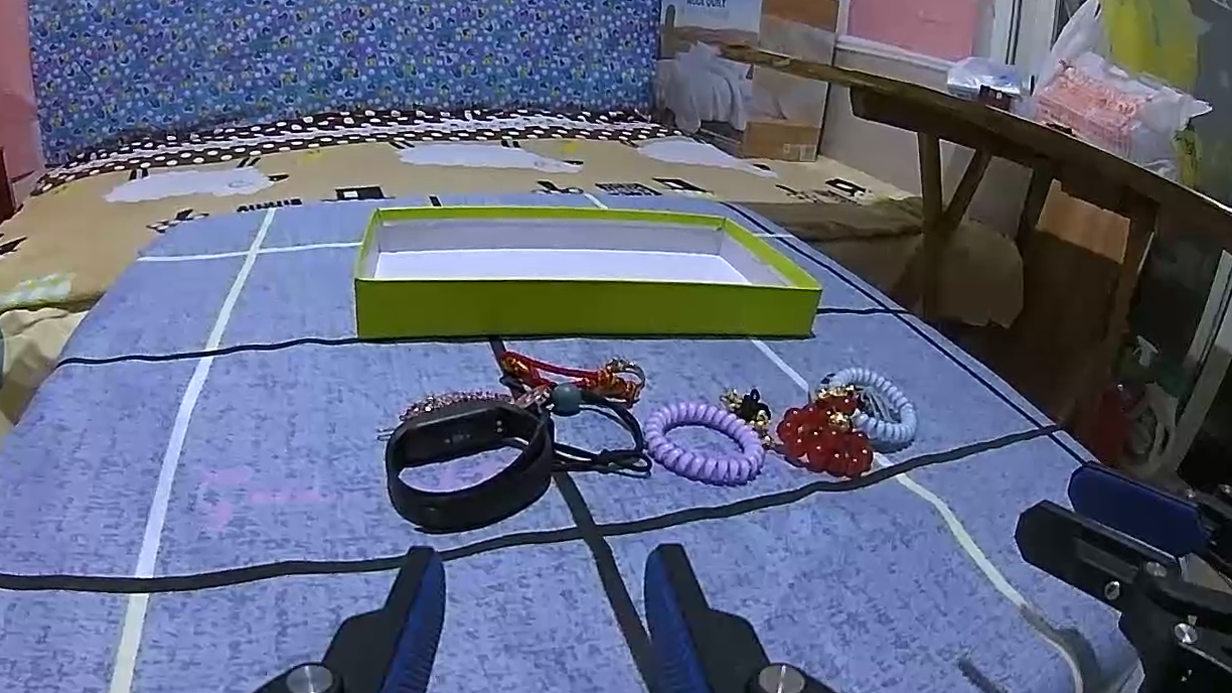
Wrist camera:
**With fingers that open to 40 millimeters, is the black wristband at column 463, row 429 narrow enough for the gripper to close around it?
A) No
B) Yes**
A) No

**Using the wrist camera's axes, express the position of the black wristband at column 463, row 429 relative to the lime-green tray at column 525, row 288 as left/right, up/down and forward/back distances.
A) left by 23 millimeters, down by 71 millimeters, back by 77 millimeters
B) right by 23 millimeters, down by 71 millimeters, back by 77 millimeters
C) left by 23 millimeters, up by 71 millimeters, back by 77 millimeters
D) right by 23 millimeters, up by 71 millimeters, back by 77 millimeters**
A) left by 23 millimeters, down by 71 millimeters, back by 77 millimeters

